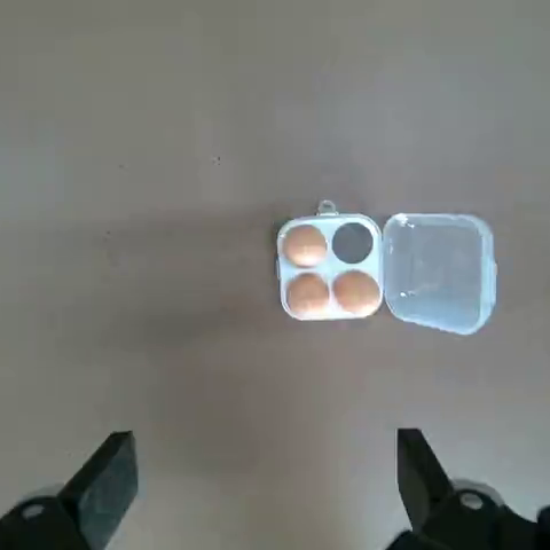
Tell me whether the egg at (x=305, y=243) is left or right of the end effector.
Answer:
right
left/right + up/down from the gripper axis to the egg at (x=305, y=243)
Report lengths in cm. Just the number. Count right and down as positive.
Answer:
1.8, -5.5
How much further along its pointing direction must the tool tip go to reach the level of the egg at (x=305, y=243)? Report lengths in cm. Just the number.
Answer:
28.4
